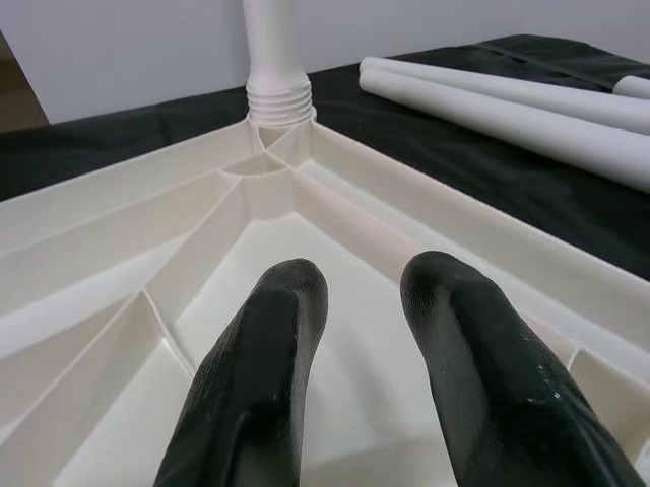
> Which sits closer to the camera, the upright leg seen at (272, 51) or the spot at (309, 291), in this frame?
the spot at (309, 291)
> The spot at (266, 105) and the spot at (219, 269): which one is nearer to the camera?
the spot at (219, 269)
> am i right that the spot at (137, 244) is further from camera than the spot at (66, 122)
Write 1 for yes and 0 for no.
0
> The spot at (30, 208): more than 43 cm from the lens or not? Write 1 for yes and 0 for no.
0
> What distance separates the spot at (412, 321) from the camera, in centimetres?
about 9.8 cm
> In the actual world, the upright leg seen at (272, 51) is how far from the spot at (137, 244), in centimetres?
about 15.4 cm
